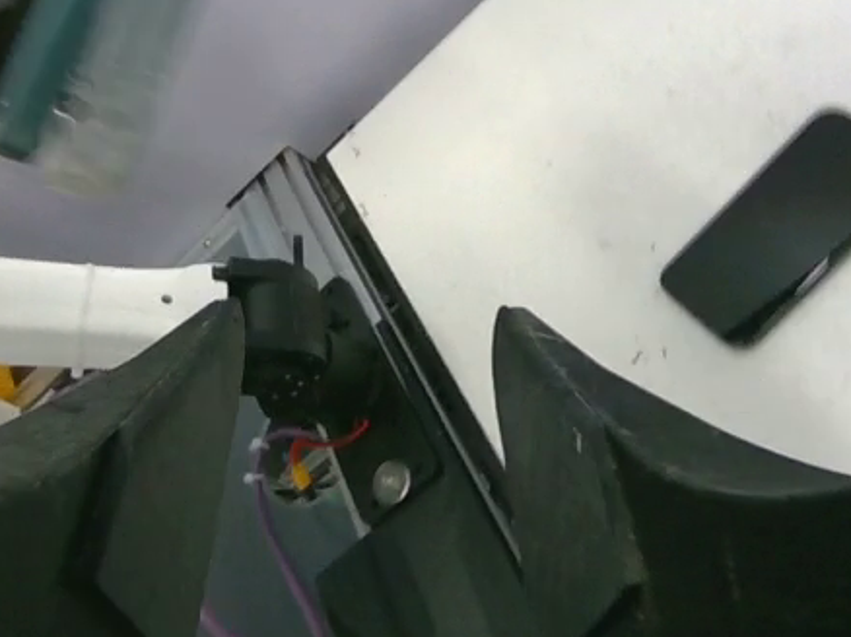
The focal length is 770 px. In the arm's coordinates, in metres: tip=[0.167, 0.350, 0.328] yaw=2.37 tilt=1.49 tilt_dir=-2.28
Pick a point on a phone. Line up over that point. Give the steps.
Phone: pixel (834, 181)
Going straight down, the gripper lands at: (798, 568)
Offset right in the picture: about 0.077 m
Offset up in the picture: about 0.192 m
Picture right, in the arm's axes = (cos(yaw), sin(yaw)) = (cos(2.37), sin(2.37)) = (-0.717, 0.697)
Picture up, in the arm's axes = (-sin(yaw), cos(yaw)) = (-0.697, -0.717)
Move = offset right * picture right + offset up * picture up = 0.077 * (-0.717, 0.697) + 0.192 * (-0.697, -0.717) = (-0.189, -0.084) m
New position = tip + move = (0.167, 0.350) + (-0.189, -0.084) = (-0.022, 0.266) m
Length of the move = sqrt((-0.189)^2 + (-0.084)^2) = 0.207 m
Already lined up (within 0.02 m)? 0.207 >= 0.02, so no
